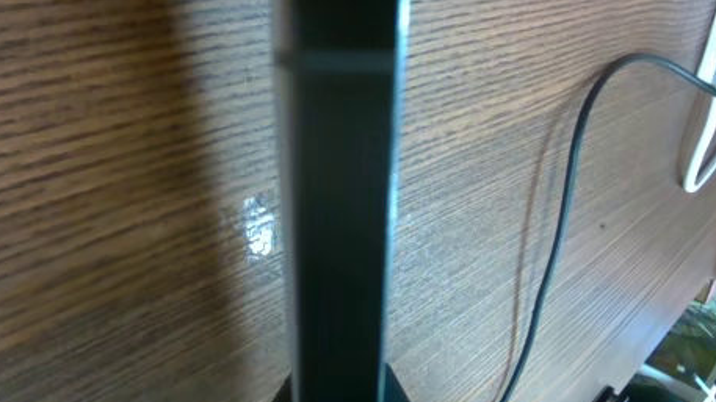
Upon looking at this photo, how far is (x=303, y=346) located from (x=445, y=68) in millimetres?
123

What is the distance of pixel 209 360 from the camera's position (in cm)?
13.1

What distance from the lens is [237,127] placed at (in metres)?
0.114

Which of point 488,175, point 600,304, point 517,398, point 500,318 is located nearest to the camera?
point 488,175

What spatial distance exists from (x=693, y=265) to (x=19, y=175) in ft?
2.288

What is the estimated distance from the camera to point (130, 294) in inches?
4.28

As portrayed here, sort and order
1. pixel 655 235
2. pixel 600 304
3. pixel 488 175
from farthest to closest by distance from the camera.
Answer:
1. pixel 655 235
2. pixel 600 304
3. pixel 488 175

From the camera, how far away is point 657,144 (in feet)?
1.105

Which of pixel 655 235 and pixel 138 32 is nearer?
pixel 138 32

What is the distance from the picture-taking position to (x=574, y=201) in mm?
271

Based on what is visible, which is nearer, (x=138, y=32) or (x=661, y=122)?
(x=138, y=32)

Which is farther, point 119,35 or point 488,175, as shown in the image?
point 488,175

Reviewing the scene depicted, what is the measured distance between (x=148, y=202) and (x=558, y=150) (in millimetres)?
190

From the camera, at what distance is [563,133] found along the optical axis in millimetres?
231

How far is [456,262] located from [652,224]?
0.917ft

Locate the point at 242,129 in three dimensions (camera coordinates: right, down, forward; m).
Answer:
(-0.026, -0.016, 0.115)

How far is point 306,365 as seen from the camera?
55 millimetres

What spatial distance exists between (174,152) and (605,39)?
8.07 inches

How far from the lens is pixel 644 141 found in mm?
316

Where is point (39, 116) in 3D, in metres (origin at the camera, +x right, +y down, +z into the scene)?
(-0.055, -0.015, 0.086)

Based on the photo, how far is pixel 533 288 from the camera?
10.72 inches

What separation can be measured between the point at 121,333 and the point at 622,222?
1.084ft

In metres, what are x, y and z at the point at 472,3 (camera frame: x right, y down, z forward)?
(0.035, -0.060, 0.157)
